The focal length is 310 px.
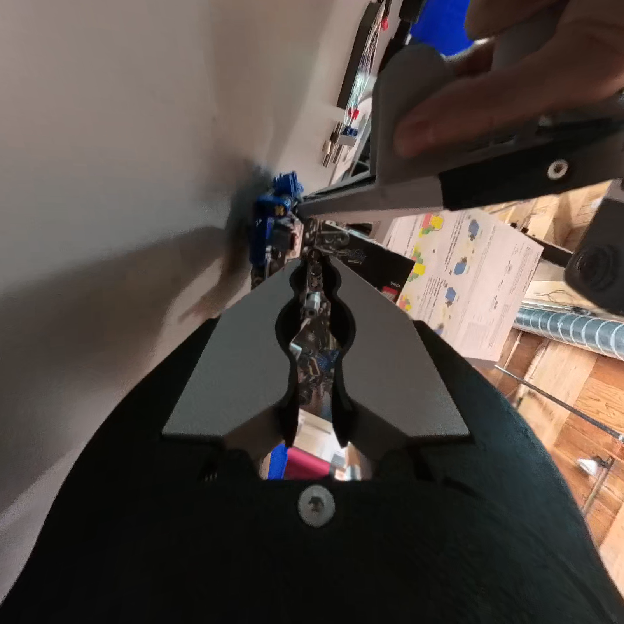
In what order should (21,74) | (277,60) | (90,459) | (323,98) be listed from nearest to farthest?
(21,74)
(90,459)
(277,60)
(323,98)

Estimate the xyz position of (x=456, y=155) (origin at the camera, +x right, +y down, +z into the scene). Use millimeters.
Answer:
(55, -61, 115)

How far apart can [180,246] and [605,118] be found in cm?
15.0

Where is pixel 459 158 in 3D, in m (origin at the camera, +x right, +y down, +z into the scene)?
(0.056, -0.059, 0.114)

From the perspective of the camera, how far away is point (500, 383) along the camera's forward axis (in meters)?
4.286

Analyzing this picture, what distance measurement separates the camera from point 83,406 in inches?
3.66

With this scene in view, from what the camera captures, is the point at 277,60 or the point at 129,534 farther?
the point at 277,60

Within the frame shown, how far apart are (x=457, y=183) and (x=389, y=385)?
0.084 meters

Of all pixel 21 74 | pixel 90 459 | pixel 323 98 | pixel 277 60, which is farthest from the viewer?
pixel 323 98

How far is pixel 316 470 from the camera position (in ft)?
2.178

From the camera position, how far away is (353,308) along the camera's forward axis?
9.9cm

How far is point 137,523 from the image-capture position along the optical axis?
0.166ft

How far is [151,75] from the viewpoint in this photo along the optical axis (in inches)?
2.39

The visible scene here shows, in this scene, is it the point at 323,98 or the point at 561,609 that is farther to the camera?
the point at 323,98

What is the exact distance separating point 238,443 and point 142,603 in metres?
0.027

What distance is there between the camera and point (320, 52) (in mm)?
148

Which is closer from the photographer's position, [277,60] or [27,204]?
[27,204]

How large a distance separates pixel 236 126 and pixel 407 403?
0.332ft

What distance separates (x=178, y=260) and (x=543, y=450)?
110mm

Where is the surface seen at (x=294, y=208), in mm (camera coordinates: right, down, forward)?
(-8, -50, 146)

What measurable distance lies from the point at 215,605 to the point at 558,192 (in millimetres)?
139

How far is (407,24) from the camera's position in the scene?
0.374m

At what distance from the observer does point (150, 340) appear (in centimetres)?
11.4
